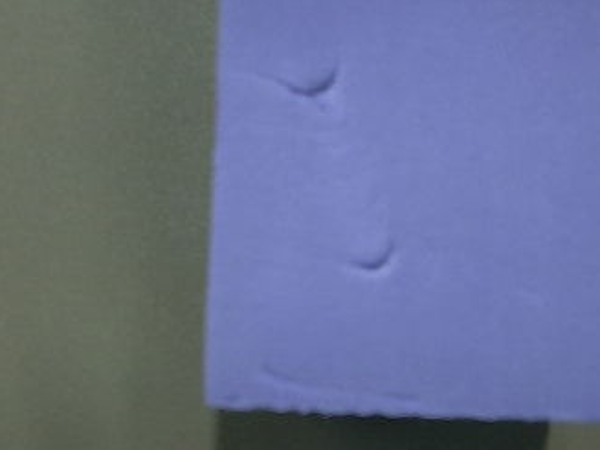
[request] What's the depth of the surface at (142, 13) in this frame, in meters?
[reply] 0.176 m
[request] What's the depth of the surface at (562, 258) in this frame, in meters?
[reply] 0.109 m
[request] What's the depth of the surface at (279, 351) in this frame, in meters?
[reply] 0.109 m
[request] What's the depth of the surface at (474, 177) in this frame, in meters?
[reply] 0.111 m
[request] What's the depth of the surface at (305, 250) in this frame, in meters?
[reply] 0.110 m
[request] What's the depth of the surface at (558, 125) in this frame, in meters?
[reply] 0.111 m
